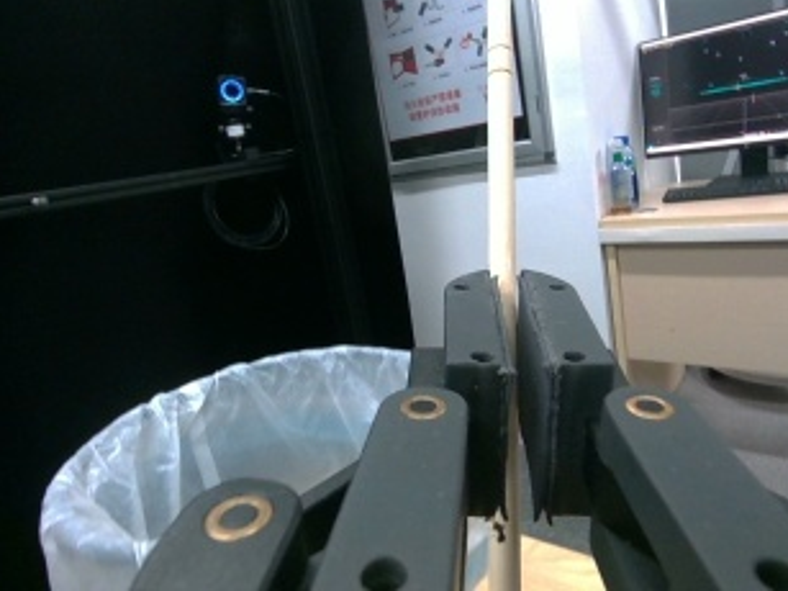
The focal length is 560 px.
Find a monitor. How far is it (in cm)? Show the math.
Position in the image: (755, 83)
Endpoints: (747, 20), (777, 142)
Size in pixels = sqrt((777 - 747)**2 + (142 - 20)**2) = 126 px
Physical size ~ 34.2 cm
Depth = focal length * physical size / size in pixels = 560 * 34.2 / 126 = 152.0 cm
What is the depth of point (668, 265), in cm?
143.8
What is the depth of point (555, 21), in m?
1.408
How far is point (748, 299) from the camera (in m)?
1.346
